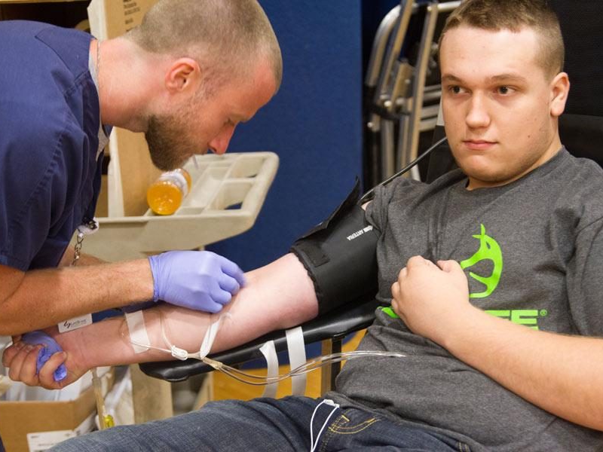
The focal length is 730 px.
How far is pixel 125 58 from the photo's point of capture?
127 centimetres

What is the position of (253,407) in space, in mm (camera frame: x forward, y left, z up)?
(1283, 85, -320)

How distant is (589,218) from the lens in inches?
45.2

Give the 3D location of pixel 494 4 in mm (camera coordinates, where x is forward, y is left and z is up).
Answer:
(1288, -340, 391)

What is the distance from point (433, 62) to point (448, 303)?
6.38ft

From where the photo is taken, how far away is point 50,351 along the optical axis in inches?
51.5

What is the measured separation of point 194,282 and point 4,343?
115 centimetres

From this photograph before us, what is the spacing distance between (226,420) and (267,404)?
88 millimetres

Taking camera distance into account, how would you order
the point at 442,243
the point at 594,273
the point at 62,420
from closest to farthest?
1. the point at 594,273
2. the point at 442,243
3. the point at 62,420

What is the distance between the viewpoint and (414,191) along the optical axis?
146 centimetres

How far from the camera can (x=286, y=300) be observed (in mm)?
1354

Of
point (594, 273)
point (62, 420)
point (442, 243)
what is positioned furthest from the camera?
point (62, 420)

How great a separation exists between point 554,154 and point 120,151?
99cm

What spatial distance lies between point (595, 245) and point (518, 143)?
0.24 m

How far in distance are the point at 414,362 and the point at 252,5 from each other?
0.70 meters

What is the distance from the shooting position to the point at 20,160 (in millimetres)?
1034

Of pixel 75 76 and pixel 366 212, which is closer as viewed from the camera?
pixel 75 76

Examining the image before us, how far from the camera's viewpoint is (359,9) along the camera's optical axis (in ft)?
8.13

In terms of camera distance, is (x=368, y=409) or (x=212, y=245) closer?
(x=368, y=409)

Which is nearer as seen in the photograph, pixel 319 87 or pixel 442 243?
pixel 442 243

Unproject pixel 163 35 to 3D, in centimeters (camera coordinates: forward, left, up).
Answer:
(125, 24, 33)

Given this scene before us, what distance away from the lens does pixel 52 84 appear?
1103 mm

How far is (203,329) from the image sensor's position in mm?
1330
